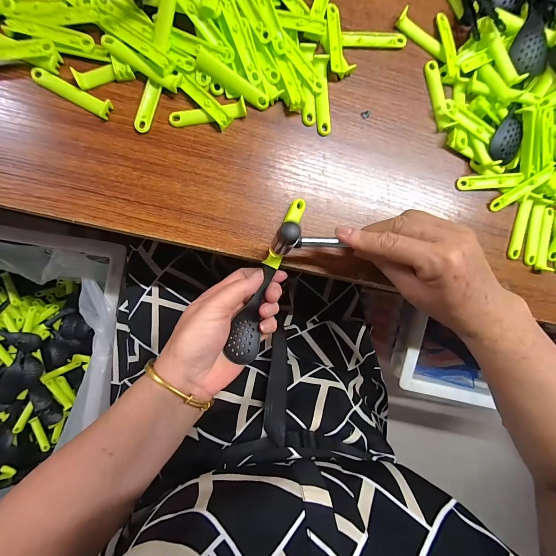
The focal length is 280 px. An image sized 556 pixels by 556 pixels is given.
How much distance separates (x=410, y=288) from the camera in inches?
10.07

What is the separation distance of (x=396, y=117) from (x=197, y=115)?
0.707 feet

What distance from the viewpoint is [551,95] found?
299 mm

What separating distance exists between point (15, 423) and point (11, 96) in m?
0.68

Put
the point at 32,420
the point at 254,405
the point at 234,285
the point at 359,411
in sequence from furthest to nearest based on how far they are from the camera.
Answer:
the point at 32,420
the point at 359,411
the point at 254,405
the point at 234,285

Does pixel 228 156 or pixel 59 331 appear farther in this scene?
pixel 59 331

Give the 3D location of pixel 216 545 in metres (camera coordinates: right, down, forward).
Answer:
(-0.035, 0.151, 0.156)

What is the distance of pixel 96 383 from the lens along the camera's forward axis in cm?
46.5

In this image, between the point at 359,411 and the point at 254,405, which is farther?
the point at 359,411

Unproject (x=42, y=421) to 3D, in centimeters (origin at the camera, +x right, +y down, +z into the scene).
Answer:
(-53.4, 32.6, 63.0)

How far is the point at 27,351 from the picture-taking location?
1.964 ft

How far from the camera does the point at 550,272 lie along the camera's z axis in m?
0.33

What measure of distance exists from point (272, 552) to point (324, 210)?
27.9cm

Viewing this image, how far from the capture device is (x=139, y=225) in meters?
0.28

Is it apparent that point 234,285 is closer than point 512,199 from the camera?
Yes

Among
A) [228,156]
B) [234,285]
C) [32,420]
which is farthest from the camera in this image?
[32,420]

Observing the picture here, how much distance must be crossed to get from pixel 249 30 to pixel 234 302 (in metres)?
0.27

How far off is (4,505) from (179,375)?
0.522 feet

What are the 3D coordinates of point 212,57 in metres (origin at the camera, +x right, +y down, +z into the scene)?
(-0.062, -0.211, 0.265)

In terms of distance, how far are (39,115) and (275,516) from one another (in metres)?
0.39

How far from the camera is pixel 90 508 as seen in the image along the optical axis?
21.1 centimetres

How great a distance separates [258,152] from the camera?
11.41 inches

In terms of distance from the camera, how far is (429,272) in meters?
0.23
